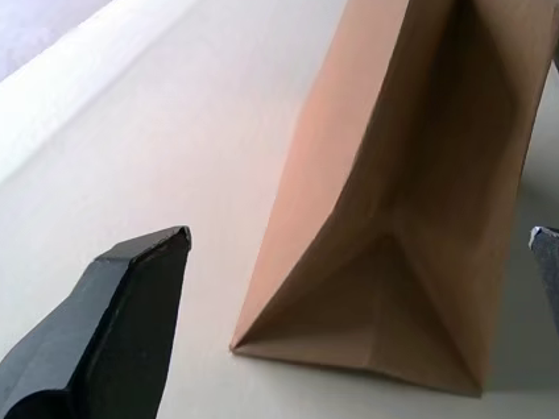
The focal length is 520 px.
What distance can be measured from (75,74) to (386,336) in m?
0.238

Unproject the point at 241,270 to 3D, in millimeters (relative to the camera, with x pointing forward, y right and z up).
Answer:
(217, -15, -26)

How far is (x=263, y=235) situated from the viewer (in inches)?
9.25

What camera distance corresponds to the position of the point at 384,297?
19.9 centimetres

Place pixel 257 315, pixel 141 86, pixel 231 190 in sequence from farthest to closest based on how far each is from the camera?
1. pixel 141 86
2. pixel 231 190
3. pixel 257 315

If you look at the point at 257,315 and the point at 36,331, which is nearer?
the point at 36,331

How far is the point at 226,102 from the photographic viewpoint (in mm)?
314

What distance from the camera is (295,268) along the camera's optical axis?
0.173m

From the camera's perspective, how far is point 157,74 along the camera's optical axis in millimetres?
328

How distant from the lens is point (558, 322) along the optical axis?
8.9cm

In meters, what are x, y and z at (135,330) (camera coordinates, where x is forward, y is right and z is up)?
(0.075, -0.020, -0.017)

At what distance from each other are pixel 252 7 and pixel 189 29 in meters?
0.069

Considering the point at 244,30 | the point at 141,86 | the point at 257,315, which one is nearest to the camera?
the point at 257,315

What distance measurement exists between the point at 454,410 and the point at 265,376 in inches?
2.65

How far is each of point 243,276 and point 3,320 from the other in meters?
0.087

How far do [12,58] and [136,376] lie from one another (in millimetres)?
300

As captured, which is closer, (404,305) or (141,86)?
(404,305)

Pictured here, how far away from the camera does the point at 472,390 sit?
183 mm

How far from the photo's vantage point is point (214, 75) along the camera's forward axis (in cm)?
33.5

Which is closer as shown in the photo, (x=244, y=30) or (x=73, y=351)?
(x=73, y=351)

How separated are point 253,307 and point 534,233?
113mm

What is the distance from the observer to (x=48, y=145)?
26.4cm

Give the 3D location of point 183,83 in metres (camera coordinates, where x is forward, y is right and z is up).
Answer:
(0.324, -0.057, 0.077)
